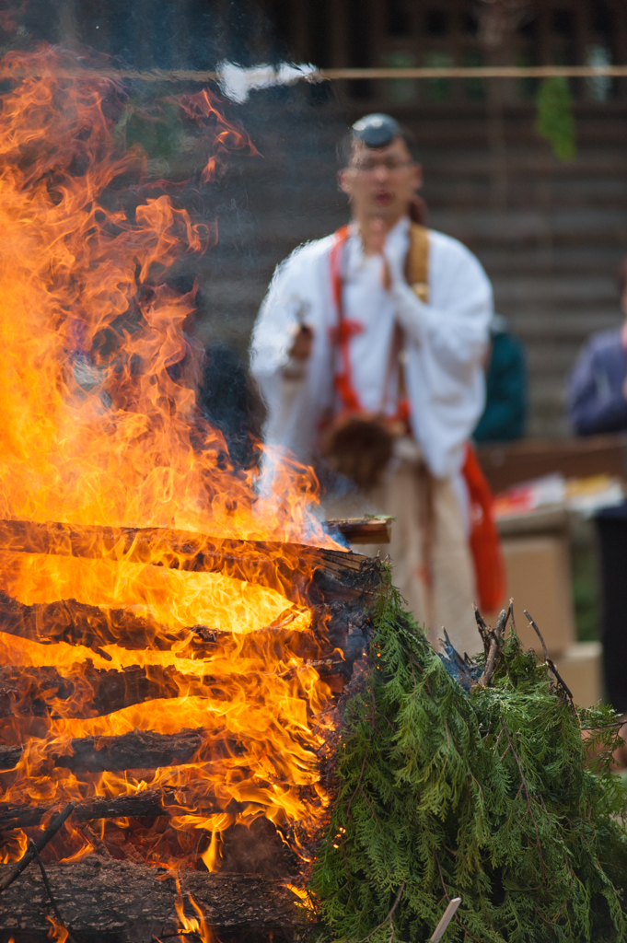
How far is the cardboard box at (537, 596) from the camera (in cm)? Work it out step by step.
Edge pixels: (541, 535), (552, 658)
Real size ≈ 30.1 cm
Apparent size = √((552 - 541)² + (658 - 535)²) = 123 px
Focal length ≈ 4680 px
Distance from the camera = focal length · real size / apparent size = 4680 · 30.1 / 123 = 1145.3 cm
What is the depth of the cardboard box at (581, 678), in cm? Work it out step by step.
Edge pixels: (581, 641), (581, 707)
Real size ≈ 15.9 cm
Apparent size = 707 - 641 = 66 px
Distance from the camera = focal length · real size / apparent size = 4680 · 15.9 / 66 = 1127.5 cm
